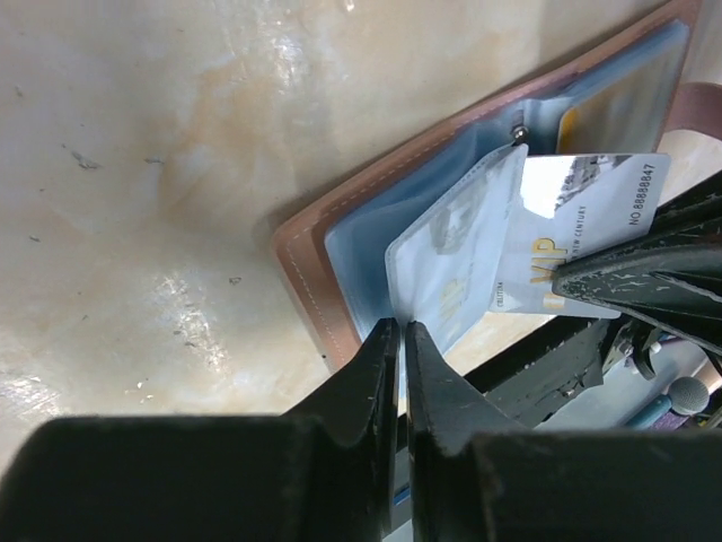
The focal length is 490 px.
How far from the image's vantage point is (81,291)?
108mm

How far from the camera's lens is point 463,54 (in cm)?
11.9

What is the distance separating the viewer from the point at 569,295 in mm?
176

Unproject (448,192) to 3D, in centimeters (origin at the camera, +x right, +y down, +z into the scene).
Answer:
(2.3, -2.1, 12.7)

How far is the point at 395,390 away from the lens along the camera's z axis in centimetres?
9.4

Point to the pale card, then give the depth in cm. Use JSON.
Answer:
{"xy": [580, 216], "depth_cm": 15.4}

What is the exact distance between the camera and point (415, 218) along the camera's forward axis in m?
0.130

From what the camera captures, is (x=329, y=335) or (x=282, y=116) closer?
(x=282, y=116)

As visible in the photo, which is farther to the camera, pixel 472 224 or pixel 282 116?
pixel 472 224

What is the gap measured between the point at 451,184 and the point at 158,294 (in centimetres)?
7.9

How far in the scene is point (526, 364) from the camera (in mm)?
295

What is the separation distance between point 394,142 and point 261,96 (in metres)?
0.039

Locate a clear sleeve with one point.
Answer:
[443,261]

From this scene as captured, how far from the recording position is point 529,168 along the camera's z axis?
0.143 meters

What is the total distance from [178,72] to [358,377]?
6.5 centimetres

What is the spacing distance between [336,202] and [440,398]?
58 mm

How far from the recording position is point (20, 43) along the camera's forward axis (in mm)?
76

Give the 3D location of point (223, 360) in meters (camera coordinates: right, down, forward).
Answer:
(-0.040, 0.026, 0.146)
